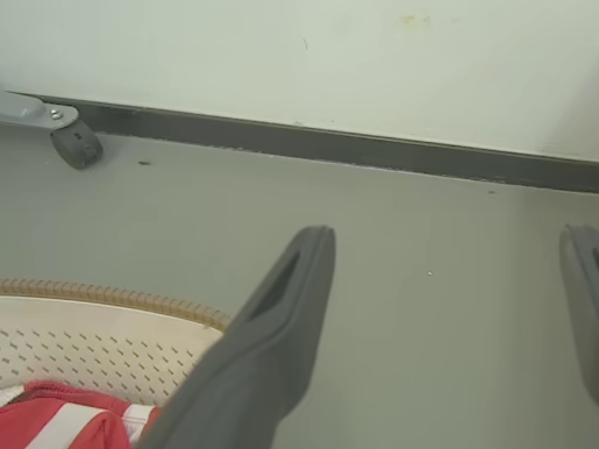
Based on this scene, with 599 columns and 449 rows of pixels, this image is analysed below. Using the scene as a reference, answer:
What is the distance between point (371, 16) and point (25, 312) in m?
0.400

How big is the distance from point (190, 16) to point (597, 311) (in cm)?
65.7

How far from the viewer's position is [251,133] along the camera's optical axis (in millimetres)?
751

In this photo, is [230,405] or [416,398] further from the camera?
[416,398]

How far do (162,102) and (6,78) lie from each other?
0.218 metres

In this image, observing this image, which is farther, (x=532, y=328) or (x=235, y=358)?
(x=532, y=328)

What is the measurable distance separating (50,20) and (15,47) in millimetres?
82

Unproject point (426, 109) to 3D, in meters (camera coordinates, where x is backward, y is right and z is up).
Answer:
(-0.630, 0.142, 0.133)

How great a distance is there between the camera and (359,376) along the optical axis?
0.523 metres

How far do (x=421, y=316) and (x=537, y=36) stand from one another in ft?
1.001

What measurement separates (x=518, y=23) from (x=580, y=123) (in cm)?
13.5

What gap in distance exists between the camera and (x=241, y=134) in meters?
0.760

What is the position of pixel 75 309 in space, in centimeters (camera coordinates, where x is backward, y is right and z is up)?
(-46.7, -15.8, -6.2)

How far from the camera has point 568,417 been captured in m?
0.447

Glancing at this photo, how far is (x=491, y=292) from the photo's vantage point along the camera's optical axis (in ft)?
1.806

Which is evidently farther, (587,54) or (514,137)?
(514,137)

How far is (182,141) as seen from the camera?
80.5 cm

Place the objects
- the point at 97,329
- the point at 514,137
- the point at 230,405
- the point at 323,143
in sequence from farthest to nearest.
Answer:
the point at 323,143
the point at 514,137
the point at 97,329
the point at 230,405

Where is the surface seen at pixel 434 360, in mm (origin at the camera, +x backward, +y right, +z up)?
(-516, 124, -128)

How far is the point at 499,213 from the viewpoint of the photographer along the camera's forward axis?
0.622 metres

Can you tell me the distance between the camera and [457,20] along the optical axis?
1.774 ft

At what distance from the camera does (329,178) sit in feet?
2.338

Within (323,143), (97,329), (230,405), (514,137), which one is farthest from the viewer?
(323,143)
